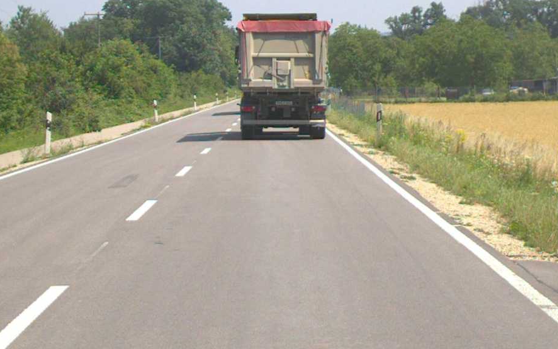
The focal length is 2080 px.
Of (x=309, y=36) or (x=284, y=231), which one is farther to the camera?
(x=309, y=36)

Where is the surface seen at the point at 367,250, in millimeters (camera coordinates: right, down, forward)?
(813, 691, 19199)

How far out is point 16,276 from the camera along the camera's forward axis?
16871 mm

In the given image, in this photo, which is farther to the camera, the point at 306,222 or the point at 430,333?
the point at 306,222

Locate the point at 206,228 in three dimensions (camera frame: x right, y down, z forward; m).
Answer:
(-0.76, 0.56, 21.99)

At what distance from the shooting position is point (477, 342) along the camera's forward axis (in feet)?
40.7

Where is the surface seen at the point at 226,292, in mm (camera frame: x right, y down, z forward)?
(-384, 851, 15206)

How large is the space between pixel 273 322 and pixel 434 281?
299cm

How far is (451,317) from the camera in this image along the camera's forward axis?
1364 cm

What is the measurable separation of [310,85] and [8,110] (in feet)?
42.8

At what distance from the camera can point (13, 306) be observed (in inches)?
567

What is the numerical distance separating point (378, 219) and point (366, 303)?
8.99 m

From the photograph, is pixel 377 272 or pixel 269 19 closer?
pixel 377 272

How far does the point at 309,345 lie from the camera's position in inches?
476

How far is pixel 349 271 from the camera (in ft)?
55.8

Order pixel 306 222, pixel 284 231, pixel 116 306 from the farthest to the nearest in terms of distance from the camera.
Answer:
pixel 306 222
pixel 284 231
pixel 116 306

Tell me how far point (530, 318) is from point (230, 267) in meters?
4.23

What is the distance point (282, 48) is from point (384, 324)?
45557 millimetres

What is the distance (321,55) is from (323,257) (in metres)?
40.2

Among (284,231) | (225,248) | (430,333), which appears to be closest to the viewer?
(430,333)

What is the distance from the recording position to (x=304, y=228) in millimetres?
21865

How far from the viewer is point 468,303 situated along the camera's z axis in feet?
47.5

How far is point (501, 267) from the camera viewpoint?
681 inches
